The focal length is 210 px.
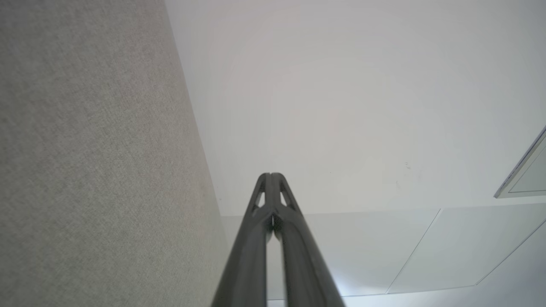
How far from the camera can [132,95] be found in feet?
0.732

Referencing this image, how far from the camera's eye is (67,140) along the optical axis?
14.8cm

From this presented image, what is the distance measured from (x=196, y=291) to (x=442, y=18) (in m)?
0.724

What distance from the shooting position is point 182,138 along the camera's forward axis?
1.129 feet

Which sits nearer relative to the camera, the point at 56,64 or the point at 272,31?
the point at 56,64

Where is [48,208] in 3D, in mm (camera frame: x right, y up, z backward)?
(-150, -41, -134)

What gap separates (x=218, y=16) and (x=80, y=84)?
38.7cm

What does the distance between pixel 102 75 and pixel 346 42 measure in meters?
0.468

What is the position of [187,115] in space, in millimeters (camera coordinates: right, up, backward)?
(-155, 58, -387)

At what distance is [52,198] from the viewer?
0.137 meters

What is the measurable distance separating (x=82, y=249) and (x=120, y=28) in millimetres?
211

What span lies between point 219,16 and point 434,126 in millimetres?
624

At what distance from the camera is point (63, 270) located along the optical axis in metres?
0.141

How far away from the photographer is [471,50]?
0.453m

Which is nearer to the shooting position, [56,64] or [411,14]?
[56,64]

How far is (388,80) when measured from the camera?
0.509m

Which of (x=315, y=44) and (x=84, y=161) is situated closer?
(x=84, y=161)

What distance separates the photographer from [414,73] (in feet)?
1.623

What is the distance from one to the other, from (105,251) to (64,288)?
3.8cm

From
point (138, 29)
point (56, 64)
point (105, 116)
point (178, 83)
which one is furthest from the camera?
point (178, 83)

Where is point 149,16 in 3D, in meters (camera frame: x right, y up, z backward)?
(-0.160, 0.173, -0.271)

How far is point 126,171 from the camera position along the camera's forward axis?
20.7cm

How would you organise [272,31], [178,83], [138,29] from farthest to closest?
[272,31] > [178,83] > [138,29]
